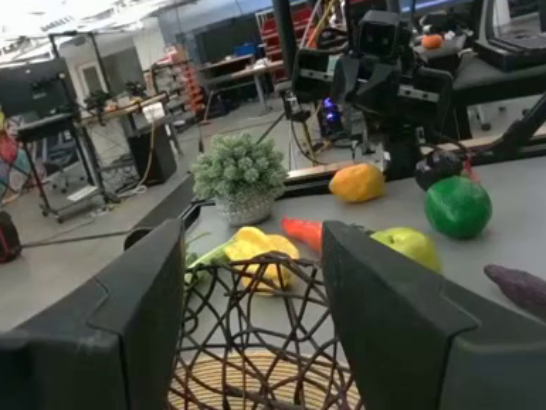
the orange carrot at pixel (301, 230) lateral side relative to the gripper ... right
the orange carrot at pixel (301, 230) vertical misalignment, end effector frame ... 7 in down
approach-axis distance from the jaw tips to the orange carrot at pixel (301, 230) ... 13 in
